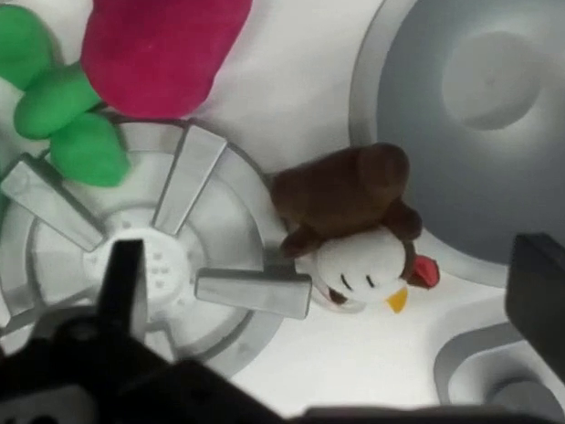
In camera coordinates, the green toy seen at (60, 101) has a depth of 26.0 cm.
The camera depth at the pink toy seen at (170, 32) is 23.5 cm.
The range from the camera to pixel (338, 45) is 28.2 cm.
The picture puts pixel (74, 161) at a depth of 26.7 cm.
